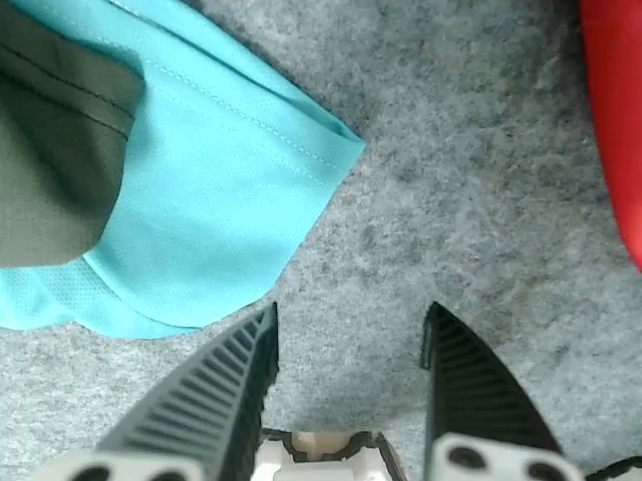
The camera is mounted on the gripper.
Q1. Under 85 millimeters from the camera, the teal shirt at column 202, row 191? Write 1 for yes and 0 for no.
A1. 0

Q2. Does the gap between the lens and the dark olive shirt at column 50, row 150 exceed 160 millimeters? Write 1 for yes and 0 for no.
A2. 0

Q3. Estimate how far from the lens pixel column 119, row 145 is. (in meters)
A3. The camera is 0.132 meters from pixel column 119, row 145.

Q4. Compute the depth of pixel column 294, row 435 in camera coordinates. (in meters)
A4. About 0.253 meters from the camera.

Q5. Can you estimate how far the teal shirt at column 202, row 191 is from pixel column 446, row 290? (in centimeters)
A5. Roughly 10.9 centimeters.

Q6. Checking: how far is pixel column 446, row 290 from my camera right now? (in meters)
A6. Looks like 0.194 meters.

